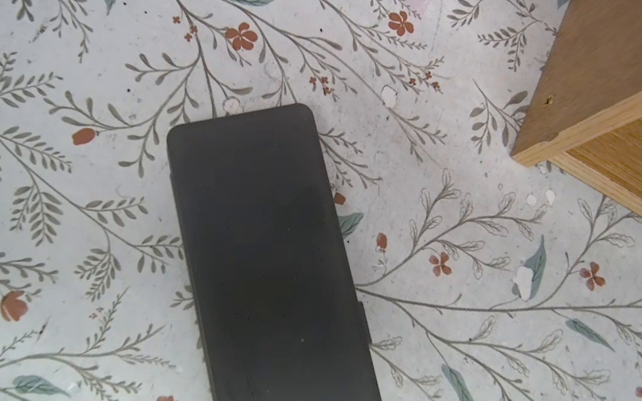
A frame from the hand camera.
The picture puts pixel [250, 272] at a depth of 16 cm.
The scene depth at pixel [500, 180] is 23 cm.
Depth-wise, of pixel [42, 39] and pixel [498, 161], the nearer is pixel [42, 39].
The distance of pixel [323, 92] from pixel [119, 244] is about 12 cm.
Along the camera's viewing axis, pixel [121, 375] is 17 cm out.
